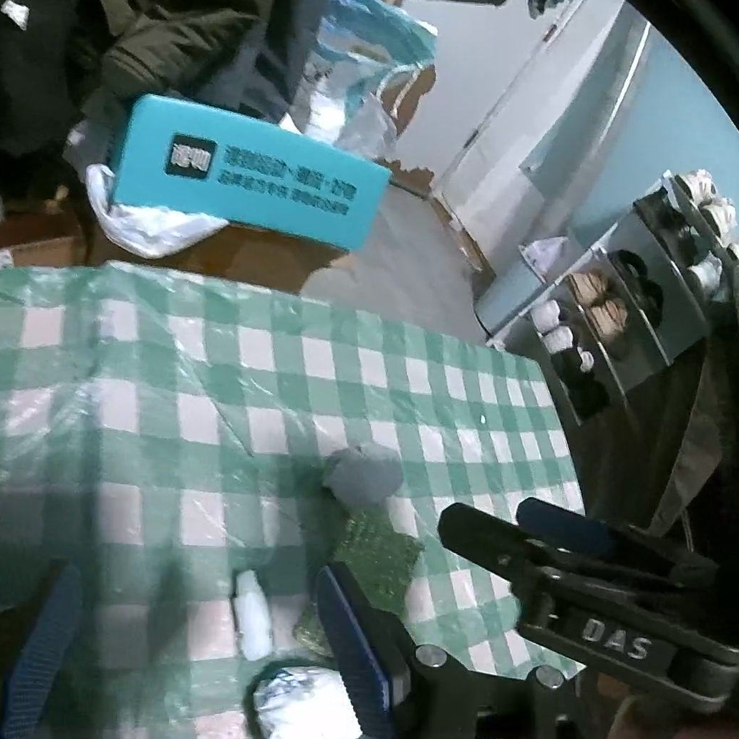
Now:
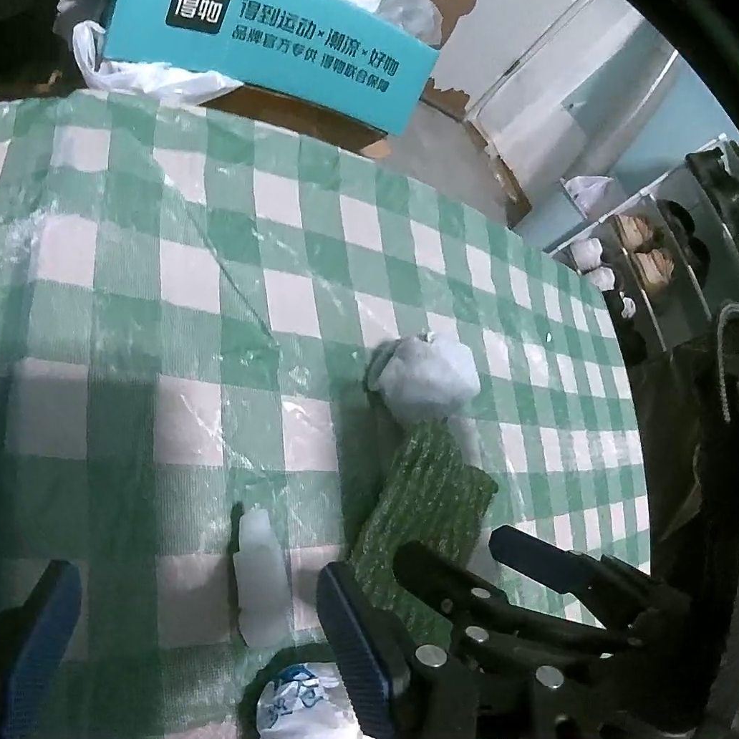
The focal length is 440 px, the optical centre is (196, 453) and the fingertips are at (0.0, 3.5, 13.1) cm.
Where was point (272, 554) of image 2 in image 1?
[259, 599]
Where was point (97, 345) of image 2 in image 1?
[143, 472]
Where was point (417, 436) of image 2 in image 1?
[354, 518]
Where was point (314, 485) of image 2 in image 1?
[286, 555]
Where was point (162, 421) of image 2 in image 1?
[185, 519]
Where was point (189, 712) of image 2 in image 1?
[209, 703]
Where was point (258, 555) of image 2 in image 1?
[251, 600]
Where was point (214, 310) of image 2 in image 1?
[215, 442]
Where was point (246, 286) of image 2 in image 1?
[235, 422]
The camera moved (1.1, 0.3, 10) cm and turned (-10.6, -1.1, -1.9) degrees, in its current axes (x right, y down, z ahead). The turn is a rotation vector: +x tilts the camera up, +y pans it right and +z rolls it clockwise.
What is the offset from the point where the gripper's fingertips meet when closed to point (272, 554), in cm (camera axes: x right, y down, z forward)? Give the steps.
Match in image 1: (259, 599)
Lens distortion: too large to triangulate
Estimated depth ≈ 16.9 cm
Right of the camera = (x - centre x) · depth / focal length = (272 - 196) · 16.9 / 440 = 2.9 cm
Down from the camera = (y - centre y) · depth / focal length = (554 - 453) · 16.9 / 440 = 3.9 cm
From the fingertips = (right, down, depth) - fingertips = (2.9, 3.9, 16.9) - (0.0, 3.5, 13.1) = (2.9, 0.4, 3.8) cm
Between the fingers? no
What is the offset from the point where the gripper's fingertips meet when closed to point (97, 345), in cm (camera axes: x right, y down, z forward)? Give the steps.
Match in image 1: (143, 472)
Lens distortion: small
Corrected for the turn = (143, 472) rotated by (10.6, 1.1, 1.9) degrees = (152, 389)
Parallax in x = 152 - 97 = 55 px
Pixels from centre = 152 - 196 = -44 px
Depth = (focal length · move right - pixels from centre · move ahead) / parallax = (440 · 1.1 - (-44) · 10) / 55 = (484 - (-440)) / 55 = 924 / 55 = 16.8 cm
Right of the camera ≈ -3.9 cm
Down from the camera ≈ -4.3 cm
From the fingertips = (right, down, depth) - fingertips = (-3.9, -4.3, 16.8) - (0.0, 3.5, 13.1) = (-3.9, -7.8, 3.7) cm
Between the fingers? no
